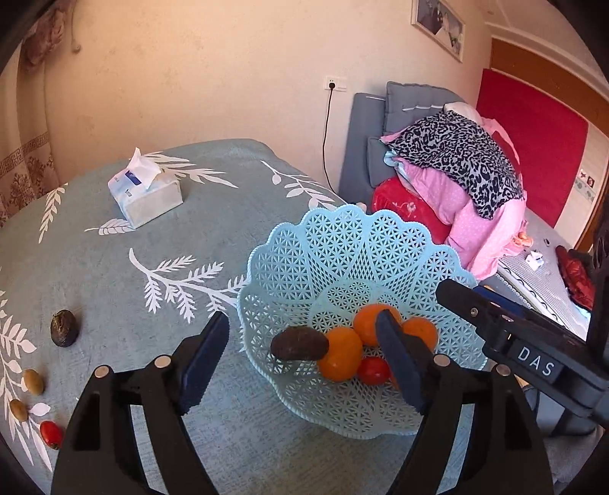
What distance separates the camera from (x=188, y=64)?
26.97 inches

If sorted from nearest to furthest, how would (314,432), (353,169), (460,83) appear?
(314,432) < (353,169) < (460,83)

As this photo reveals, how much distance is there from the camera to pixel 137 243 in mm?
250

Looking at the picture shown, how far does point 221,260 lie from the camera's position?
0.830 feet

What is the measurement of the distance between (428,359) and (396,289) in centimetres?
17.1

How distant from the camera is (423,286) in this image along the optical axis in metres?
0.223

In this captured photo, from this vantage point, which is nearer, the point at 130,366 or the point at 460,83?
the point at 130,366

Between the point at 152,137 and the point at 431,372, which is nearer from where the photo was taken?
the point at 431,372

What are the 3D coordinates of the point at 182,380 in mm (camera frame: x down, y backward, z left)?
(43, -62, 40)

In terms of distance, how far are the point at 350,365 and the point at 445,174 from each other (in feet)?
3.950

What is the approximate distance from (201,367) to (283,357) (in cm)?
7.7

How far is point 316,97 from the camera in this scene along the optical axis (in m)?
1.136

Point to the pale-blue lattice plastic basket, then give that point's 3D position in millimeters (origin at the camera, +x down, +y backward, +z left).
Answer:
(343, 244), at (-8, -249, -44)

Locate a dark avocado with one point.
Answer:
[65, 328]

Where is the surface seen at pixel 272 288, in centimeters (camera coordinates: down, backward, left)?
(3.2, -19.9, 2.5)

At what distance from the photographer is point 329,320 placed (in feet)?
0.686

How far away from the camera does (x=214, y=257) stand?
25.4 centimetres

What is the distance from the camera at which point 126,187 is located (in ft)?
0.868

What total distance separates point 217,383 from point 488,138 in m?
1.742
